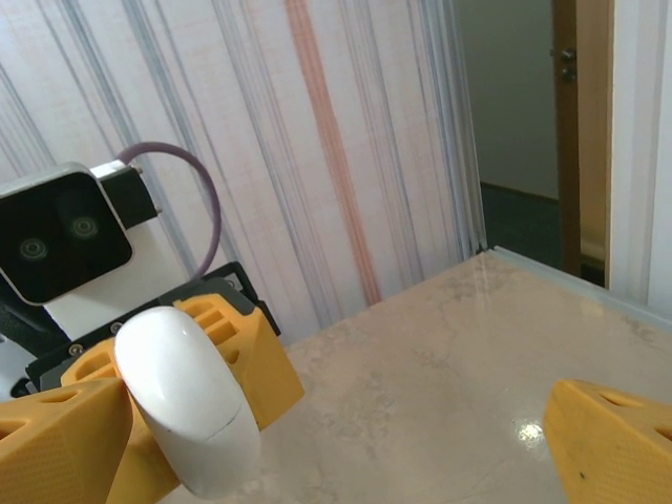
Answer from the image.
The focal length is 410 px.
Measured from the camera, the case at (x=186, y=404) is 8.4 centimetres away.
The range offset of pixel (x=587, y=271) beyond pixel (x=87, y=153) is 15.5 centimetres.
Measured point to point, the case at (x=186, y=404) and pixel (x=480, y=124) are 337.9 centimetres apart.
The actual distance between pixel (x=315, y=285) and pixel (x=87, y=153) is close to 42.4 centimetres.
Out of pixel (x=480, y=124) and pixel (x=591, y=426), closest to the camera is pixel (x=591, y=426).
Ranking pixel (x=537, y=207) and pixel (x=315, y=285) by depth, the farther comes out as pixel (x=537, y=207).
Between pixel (x=537, y=207) and pixel (x=190, y=459), the distance is 308.8 centimetres.
